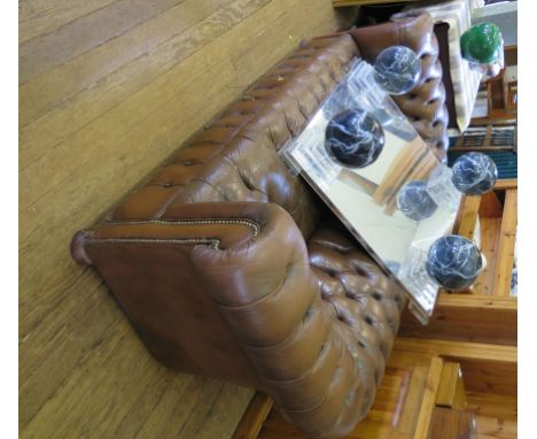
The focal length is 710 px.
How far is the dark marbled glass sphere near (355, 138) from where the picture was taken?
(A) 2.21 m (B) 3.25 m

A

Depth reading at the green glass ornament?
(A) 1.70 m (B) 2.87 m

B

Find the depth of the spot at pixel (263, 54).
(A) 1.50 m (B) 0.73 m (C) 3.08 m

C

Measure how far the dark marbled glass sphere near (355, 138) and the green glass ornament near (481, 44) are from each other.
(A) 0.47 m (B) 1.00 m

B

the depth at the spot at pixel (395, 77)?
(A) 2.68 m (B) 1.81 m

A

